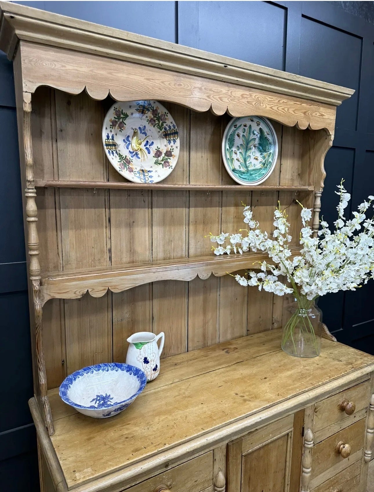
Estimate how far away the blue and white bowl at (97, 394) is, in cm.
117.6
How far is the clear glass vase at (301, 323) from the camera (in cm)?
150.7
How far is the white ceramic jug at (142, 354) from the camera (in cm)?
127.2
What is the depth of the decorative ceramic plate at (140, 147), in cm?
130.3
